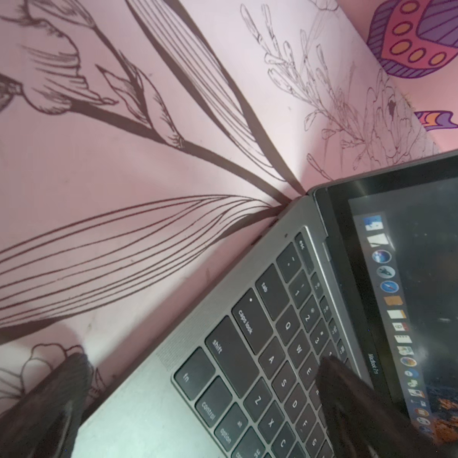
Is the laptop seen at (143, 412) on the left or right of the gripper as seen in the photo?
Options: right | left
left

